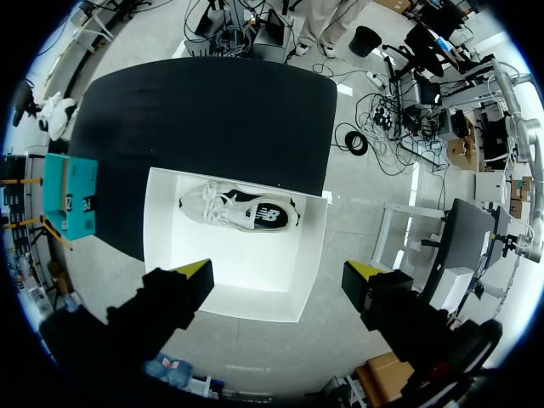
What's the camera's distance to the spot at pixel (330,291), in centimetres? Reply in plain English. The spot at pixel (330,291) appears at a camera distance of 133.9 centimetres.
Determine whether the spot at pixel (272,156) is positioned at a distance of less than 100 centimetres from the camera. yes
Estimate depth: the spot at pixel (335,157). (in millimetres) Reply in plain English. From the viewpoint of this photo, the spot at pixel (335,157) is 1262 millimetres away.
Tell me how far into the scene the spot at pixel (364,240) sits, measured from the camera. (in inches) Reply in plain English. In this image, the depth of the spot at pixel (364,240) is roughly 52.4 inches.
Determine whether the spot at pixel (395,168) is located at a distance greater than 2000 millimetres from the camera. no
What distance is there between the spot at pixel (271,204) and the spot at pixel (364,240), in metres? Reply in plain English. The straight-line distance between the spot at pixel (271,204) and the spot at pixel (364,240) is 1.223 metres.
